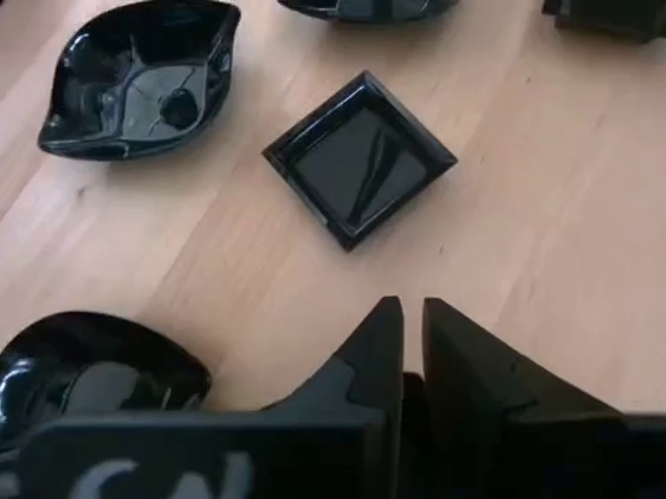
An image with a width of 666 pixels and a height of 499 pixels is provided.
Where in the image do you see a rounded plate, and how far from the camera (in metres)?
(72, 381), 0.187 metres

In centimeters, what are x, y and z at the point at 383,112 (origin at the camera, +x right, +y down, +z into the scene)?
(2.4, -6.4, 21.0)

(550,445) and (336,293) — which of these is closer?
(550,445)

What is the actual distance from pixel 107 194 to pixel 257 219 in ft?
0.26

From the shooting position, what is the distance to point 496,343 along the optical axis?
79 mm

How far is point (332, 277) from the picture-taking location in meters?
0.20

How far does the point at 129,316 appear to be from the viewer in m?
0.22

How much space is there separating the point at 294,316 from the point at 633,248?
0.15 meters

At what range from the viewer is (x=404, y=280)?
19.9 cm

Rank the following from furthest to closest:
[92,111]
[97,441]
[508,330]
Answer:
[92,111] → [508,330] → [97,441]

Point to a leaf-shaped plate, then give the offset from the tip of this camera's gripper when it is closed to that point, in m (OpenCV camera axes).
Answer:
(142, 76), offset (-0.116, -0.108, 0.132)

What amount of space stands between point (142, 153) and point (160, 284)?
6.2cm

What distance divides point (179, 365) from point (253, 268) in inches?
2.06

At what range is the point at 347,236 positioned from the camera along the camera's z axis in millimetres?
198

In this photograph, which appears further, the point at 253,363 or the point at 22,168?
the point at 22,168

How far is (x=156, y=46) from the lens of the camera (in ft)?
0.77

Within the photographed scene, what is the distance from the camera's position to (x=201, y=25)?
22.7 centimetres

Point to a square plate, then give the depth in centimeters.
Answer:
(362, 157), 21.0 centimeters

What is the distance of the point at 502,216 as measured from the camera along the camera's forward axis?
0.649 ft

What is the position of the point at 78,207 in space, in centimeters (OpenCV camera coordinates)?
(-12.8, -2.1, 23.5)
